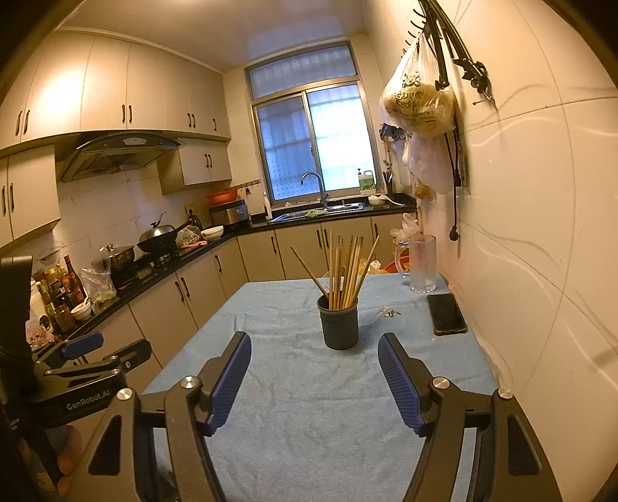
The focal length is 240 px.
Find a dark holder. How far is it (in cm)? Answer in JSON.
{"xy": [339, 322], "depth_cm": 44.5}
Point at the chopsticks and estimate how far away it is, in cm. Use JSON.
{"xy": [342, 270], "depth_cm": 51.4}
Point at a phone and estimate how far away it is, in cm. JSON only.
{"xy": [446, 314], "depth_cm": 48.8}
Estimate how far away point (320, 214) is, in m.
1.716
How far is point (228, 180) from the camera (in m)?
2.235
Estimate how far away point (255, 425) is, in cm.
31.7
